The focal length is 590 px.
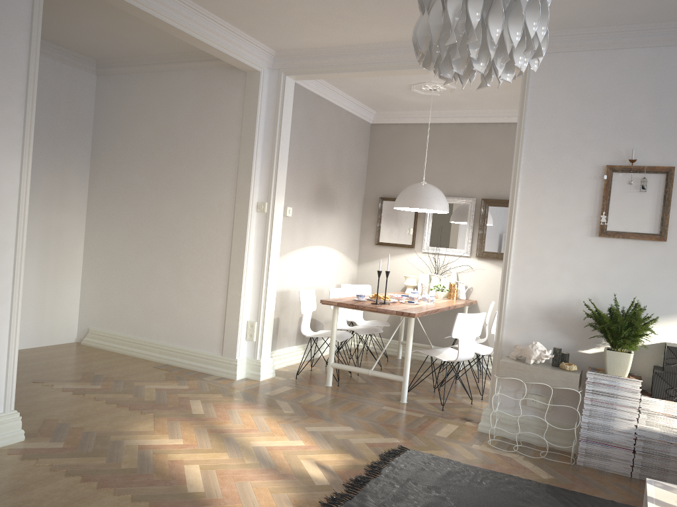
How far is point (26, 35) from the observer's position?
3070mm

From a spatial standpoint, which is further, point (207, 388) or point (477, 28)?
point (207, 388)

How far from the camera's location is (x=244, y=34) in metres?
4.52

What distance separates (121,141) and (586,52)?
4.13 m

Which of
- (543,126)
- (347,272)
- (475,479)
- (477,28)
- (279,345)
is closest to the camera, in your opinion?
(477,28)

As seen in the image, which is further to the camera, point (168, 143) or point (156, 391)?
point (168, 143)

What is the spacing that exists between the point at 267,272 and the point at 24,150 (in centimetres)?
231

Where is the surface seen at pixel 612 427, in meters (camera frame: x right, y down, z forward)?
(1.67, 1.01, 3.58)

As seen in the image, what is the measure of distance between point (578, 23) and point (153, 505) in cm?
370

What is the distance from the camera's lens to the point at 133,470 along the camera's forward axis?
2.98 metres

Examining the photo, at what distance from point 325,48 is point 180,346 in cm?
287

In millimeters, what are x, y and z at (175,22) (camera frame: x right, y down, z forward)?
(-1107, -1637, 3982)

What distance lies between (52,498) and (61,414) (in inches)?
47.6

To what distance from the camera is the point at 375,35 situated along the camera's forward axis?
14.1ft

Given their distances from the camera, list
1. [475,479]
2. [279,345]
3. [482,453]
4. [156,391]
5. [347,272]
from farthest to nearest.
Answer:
[347,272] > [279,345] > [156,391] > [482,453] > [475,479]

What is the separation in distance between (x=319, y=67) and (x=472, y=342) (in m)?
2.57

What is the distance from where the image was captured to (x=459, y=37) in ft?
4.85

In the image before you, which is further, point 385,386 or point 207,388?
point 385,386

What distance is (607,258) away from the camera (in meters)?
3.84

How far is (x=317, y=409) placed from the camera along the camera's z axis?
14.2 feet

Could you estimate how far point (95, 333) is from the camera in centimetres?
575

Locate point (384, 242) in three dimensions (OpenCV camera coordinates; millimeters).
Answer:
(535, -235, 6830)

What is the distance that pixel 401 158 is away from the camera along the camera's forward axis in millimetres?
6752
